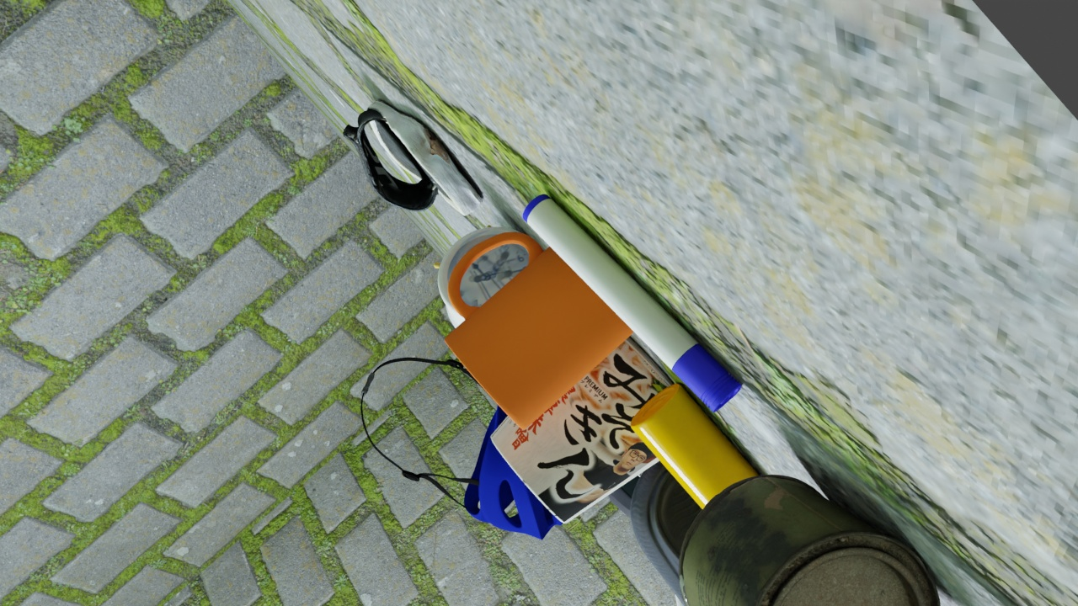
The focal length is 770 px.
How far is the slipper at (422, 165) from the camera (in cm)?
72.3
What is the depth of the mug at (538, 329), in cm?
49.9
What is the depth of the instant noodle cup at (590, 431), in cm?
58.3
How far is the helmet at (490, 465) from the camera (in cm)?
75.2
